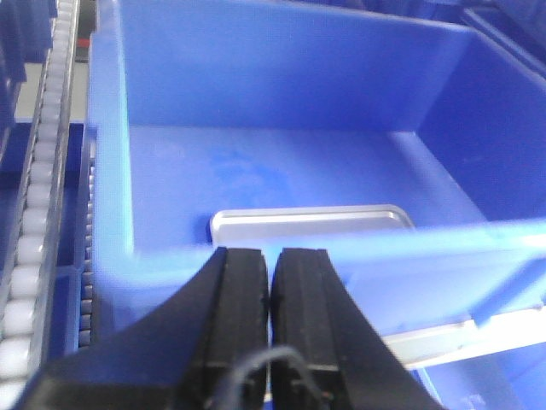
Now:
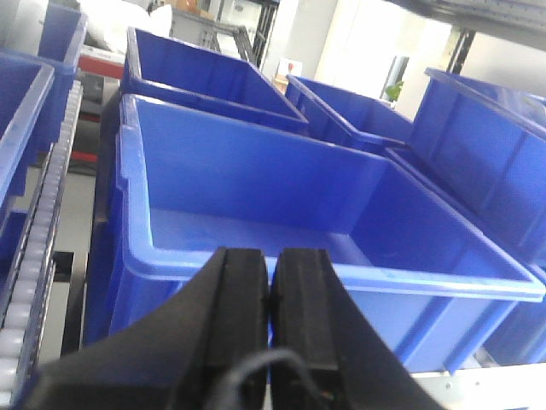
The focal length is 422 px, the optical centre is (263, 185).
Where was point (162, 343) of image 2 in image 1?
on the gripper
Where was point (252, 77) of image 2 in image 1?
out of view
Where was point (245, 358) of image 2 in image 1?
on the gripper
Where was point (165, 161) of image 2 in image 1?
[168, 67]
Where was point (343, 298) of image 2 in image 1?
on the gripper
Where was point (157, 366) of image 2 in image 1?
on the gripper
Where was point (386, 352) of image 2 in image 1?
on the gripper
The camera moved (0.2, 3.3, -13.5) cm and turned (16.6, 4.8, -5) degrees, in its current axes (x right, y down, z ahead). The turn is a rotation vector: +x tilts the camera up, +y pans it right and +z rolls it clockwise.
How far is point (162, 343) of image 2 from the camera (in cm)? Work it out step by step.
Match in image 1: it moves with the camera, so can't triangulate
Estimated depth ≈ 7.1 cm
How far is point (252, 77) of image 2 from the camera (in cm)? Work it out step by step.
Match in image 1: out of view, so can't triangulate
Estimated depth ≈ 108.5 cm
